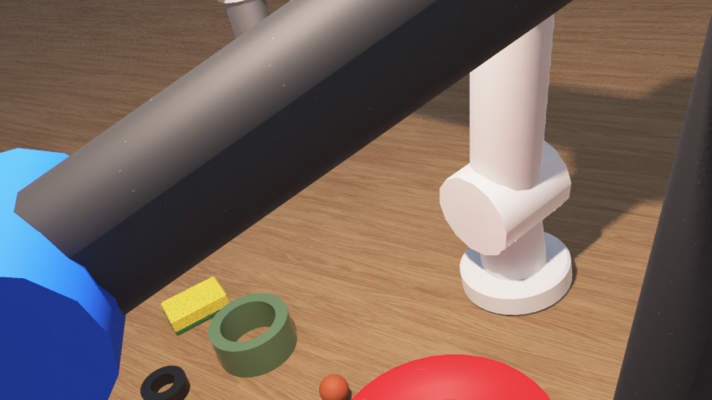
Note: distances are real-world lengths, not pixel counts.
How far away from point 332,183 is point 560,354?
0.560 metres

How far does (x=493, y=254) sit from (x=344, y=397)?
246 millimetres

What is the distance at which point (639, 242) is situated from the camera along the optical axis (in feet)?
3.285

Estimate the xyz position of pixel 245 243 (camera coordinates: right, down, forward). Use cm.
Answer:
(-18.1, 7.1, 121.4)

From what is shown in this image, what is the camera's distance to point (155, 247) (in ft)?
0.871

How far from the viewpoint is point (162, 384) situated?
978 mm

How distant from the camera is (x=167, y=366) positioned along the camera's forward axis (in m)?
0.982

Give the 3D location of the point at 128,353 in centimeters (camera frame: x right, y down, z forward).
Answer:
(-32.3, 21.8, 105.2)

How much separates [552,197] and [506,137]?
0.125 metres

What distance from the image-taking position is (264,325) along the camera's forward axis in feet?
3.383

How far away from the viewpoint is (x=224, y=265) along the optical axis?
3.859 feet

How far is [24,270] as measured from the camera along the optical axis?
0.240m

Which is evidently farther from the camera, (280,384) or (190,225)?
(280,384)

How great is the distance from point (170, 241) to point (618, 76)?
1280 mm

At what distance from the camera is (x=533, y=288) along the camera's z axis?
3.033 ft

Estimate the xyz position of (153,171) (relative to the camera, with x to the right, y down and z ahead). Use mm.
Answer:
(-71, -10, 260)

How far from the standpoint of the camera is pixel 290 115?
0.855 feet

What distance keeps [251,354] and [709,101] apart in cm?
68.8

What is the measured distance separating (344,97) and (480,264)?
2.463 ft

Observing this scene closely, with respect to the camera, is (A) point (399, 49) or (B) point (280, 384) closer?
(A) point (399, 49)
